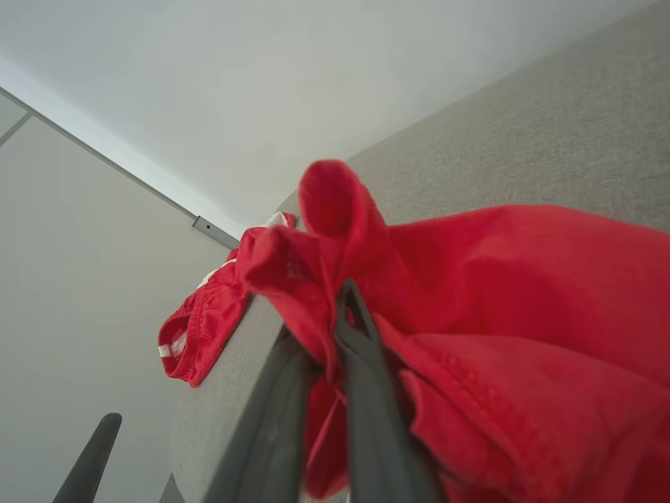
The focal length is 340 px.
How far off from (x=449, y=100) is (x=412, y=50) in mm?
88

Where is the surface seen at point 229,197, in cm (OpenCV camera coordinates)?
(-30.7, -15.8, 101.7)

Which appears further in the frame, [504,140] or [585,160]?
[504,140]

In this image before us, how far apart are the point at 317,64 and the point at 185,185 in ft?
2.17

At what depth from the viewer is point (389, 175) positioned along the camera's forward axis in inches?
13.48

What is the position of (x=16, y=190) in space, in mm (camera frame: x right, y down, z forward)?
(-810, -156, 863)

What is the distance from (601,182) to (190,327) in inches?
17.95

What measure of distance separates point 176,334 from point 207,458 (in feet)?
0.68

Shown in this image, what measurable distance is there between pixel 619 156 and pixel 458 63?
357 millimetres

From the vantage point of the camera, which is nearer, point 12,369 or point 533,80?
point 533,80

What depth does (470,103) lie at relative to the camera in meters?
0.32

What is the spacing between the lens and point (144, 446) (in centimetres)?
84.4

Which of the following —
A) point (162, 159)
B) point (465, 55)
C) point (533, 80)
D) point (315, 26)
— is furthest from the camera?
point (162, 159)

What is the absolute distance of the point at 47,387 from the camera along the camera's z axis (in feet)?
2.54

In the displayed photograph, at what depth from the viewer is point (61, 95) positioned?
93.7 cm

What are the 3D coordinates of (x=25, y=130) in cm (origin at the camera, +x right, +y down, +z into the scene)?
(-82.8, -32.5, 91.6)

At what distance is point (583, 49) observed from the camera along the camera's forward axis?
0.806 ft

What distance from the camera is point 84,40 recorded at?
72.8 cm

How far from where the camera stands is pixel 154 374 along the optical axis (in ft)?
3.01

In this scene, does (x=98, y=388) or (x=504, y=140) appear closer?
(x=504, y=140)

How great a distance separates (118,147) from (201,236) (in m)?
0.34

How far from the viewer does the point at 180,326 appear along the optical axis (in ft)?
1.62

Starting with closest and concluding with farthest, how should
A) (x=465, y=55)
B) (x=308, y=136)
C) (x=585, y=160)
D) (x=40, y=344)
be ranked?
(x=585, y=160), (x=465, y=55), (x=308, y=136), (x=40, y=344)
